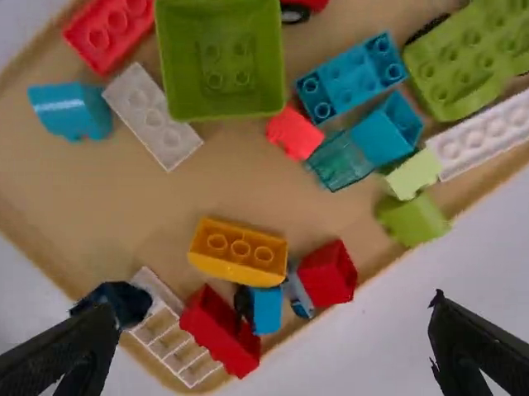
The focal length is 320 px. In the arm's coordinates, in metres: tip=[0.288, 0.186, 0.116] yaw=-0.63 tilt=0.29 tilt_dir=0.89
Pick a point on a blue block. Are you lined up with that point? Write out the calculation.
Blue block: pixel (267, 310)
Going straight down, the gripper lands at: (269, 216)
Error right in the picture: about -0.002 m
Error up in the picture: about -0.058 m
Picture right, in the arm's axes = (cos(yaw), sin(yaw)) = (cos(-0.63), sin(-0.63)) = (0.808, -0.589)
Picture up, in the arm's axes = (-sin(yaw), cos(yaw)) = (0.589, 0.808)
Move = error right * picture right + error up * picture up = -0.002 * (0.808, -0.589) + (-0.058) * (0.589, 0.808) = (-0.036, -0.046) m
Target = tip + move = (0.288, 0.186) + (-0.036, -0.046) = (0.252, 0.140) m
Distance to move = sqrt((-0.036)^2 + (-0.046)^2) = 0.058 m
Lined up (within 0.02 m)? 0.058 >= 0.02, so no
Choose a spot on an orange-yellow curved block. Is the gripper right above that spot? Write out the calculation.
Orange-yellow curved block: pixel (239, 252)
Going straight down, the gripper lands at: (269, 216)
Error right in the picture: about -0.020 m
Error up in the picture: about -0.021 m
Picture right, in the arm's axes = (cos(yaw), sin(yaw)) = (cos(-0.63), sin(-0.63)) = (0.808, -0.589)
Picture up, in the arm's axes = (-sin(yaw), cos(yaw)) = (0.589, 0.808)
Move = error right * picture right + error up * picture up = -0.020 * (0.808, -0.589) + (-0.021) * (0.589, 0.808) = (-0.029, -0.005) m
Target = tip + move = (0.288, 0.186) + (-0.029, -0.005) = (0.259, 0.181) m
Distance to move = sqrt((-0.029)^2 + (-0.005)^2) = 0.029 m
Lined up (within 0.02 m)? 0.029 >= 0.02, so no
